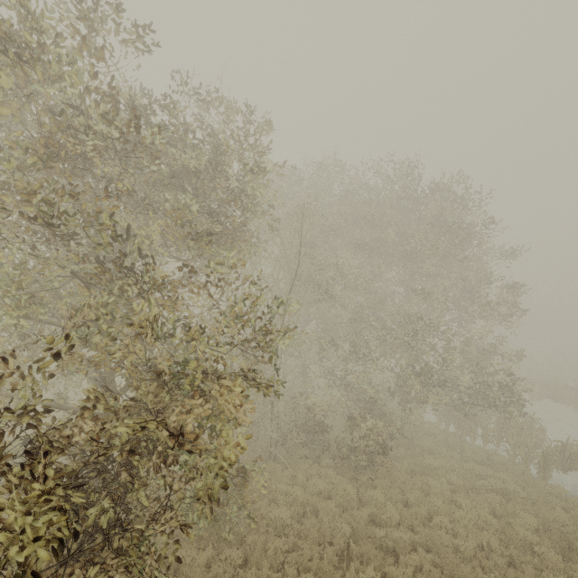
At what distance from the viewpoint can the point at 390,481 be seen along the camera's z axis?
11789 mm

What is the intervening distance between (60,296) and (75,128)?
432 centimetres

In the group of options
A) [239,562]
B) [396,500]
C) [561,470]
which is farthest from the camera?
[561,470]

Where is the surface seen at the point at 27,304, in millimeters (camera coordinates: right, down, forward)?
(-4301, 260, 4754)

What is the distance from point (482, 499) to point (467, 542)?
3087mm

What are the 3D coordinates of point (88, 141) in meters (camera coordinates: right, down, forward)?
(-3.07, -2.25, 4.41)

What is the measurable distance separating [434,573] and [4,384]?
1038 cm

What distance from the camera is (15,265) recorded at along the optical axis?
16.3ft

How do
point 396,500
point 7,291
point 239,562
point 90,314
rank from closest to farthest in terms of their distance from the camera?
point 90,314 < point 7,291 < point 239,562 < point 396,500

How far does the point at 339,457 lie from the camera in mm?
12055

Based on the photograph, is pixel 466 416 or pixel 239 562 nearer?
pixel 239 562

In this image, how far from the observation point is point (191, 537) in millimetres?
3166

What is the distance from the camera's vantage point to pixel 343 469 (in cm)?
1186

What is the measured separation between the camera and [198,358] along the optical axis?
17.1ft

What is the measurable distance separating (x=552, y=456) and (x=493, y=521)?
21.3ft

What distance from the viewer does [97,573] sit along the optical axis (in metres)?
3.85

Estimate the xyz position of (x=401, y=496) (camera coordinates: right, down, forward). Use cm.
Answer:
(415, 765, 1066)

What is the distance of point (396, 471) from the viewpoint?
477 inches

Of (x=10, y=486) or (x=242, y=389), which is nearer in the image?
(x=10, y=486)

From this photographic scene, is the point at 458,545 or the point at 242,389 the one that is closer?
the point at 242,389

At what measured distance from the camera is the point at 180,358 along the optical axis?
5.79m

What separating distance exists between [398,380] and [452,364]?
274 centimetres

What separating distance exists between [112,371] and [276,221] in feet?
19.6
